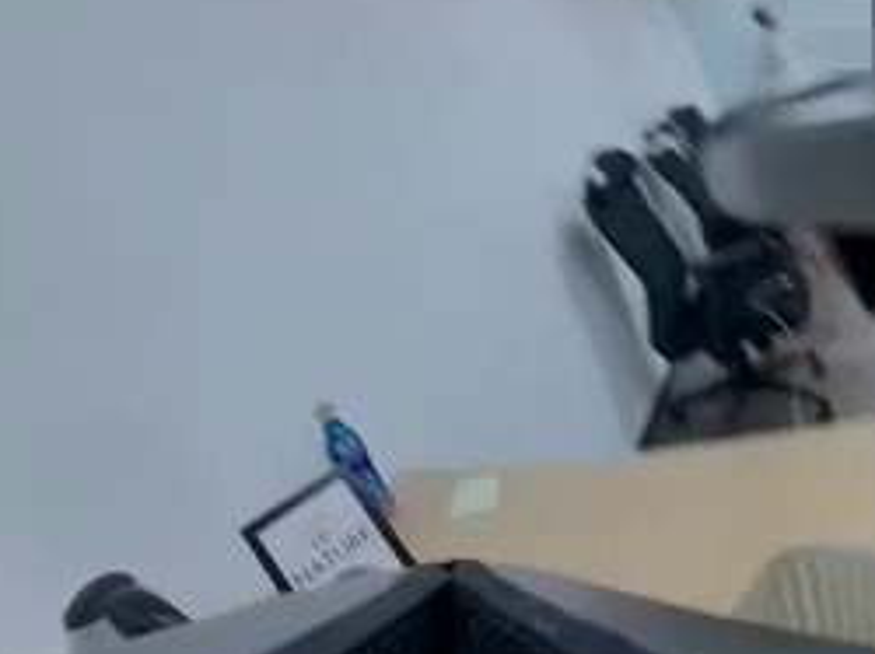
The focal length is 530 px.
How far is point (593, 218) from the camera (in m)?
1.88
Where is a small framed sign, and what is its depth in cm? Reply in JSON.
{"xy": [320, 536], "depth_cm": 61.4}
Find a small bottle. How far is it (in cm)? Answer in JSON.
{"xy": [341, 445], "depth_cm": 83.4}
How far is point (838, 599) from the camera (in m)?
0.25
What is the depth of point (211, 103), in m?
0.94
